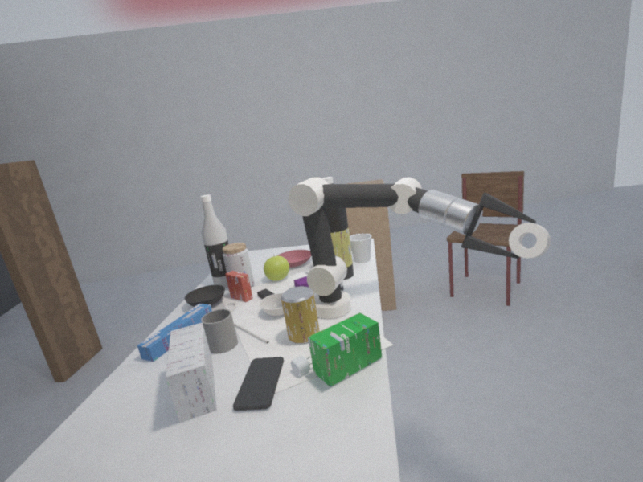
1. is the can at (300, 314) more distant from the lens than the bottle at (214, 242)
Nope.
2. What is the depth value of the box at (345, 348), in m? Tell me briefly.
Approximately 0.674 m.
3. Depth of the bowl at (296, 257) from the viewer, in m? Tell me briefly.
The bowl at (296, 257) sits about 1.370 m away.
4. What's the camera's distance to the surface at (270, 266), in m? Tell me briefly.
Estimated at 1.154 m.
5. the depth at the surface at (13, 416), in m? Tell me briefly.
The depth is 2.112 m.
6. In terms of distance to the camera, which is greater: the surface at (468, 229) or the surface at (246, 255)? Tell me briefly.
The surface at (246, 255), by depth.
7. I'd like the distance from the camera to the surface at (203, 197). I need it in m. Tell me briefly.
I'd estimate 1.135 m.
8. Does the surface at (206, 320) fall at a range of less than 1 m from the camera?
Yep.
